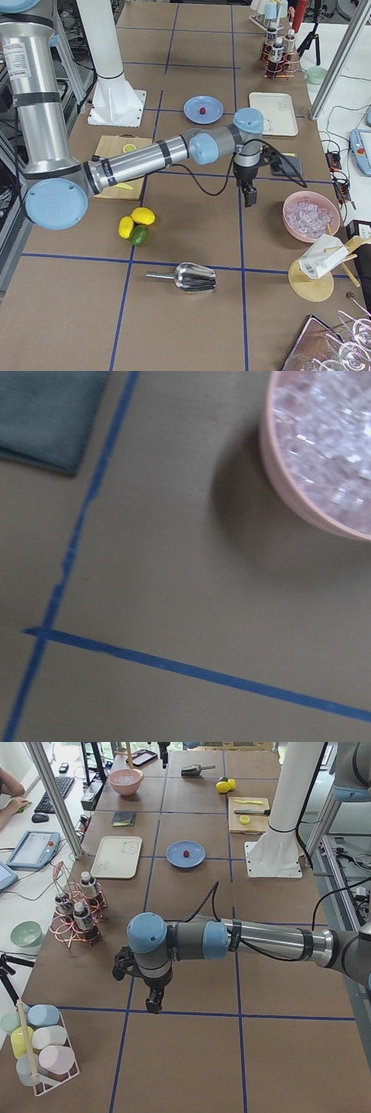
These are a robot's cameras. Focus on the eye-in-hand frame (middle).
Give me the range from the camera to the pink ice bowl at (345,444). Report lengths in cm. Reply in plain English. -> In camera coordinates, the pink ice bowl at (345,444) has a depth of 33.5 cm.
For my depth test, please say which of the point at (295,685) and the point at (329,522) is the farther object. Reply in plain English. -> Of the point at (295,685) and the point at (329,522), the one with the larger depth is the point at (295,685).
Is the grey cloth at (32,413) at less than 40 cm from the camera? -> Yes
What's the depth to the point at (89,653) in cm? Reply in plain English. -> From the viewpoint of this photo, the point at (89,653) is 31.8 cm away.
Next, the distance between the grey cloth at (32,413) and the pink ice bowl at (345,444). Report lengths in cm. Reply in plain English. -> Measured in 3D, the distance from the grey cloth at (32,413) to the pink ice bowl at (345,444) is 29.0 cm.
Measure the point at (203,492) to the point at (329,522), straight line. Report lengths in cm. Reply in plain English. -> The Euclidean distance from the point at (203,492) to the point at (329,522) measures 11.9 cm.
distance camera the point at (203,492)
Report lengths in cm. Reply in plain English. -> The range from the camera to the point at (203,492) is 34.5 cm.
Estimate the distance between the camera and the point at (99,601). Report lengths in cm. Reply in plain English. -> The estimated depth of the point at (99,601) from the camera is 32.2 cm.
